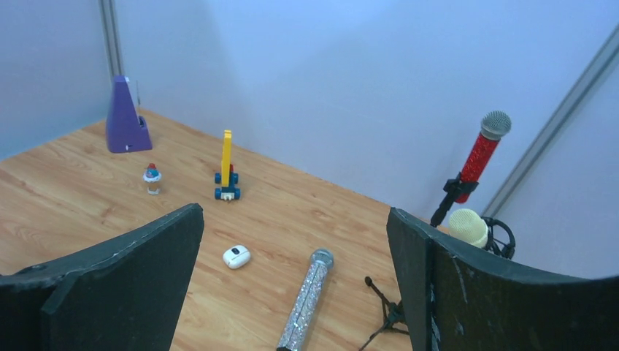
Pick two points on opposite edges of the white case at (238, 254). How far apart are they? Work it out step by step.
Actual size ≈ 5.2 cm
Edges: (225, 264), (247, 249)
Apparent size = √((247 - 225)² + (264 - 249)²) = 27 px
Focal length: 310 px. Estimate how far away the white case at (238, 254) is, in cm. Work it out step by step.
Depth = focal length × actual size / apparent size = 310 × 5.2 / 27 = 59.7 cm
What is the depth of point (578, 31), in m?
0.58
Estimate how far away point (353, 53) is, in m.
0.75
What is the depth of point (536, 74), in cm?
64.1
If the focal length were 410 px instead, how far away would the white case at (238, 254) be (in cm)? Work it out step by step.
Depth = focal length × actual size / apparent size = 410 × 5.2 / 27 = 79.0 cm
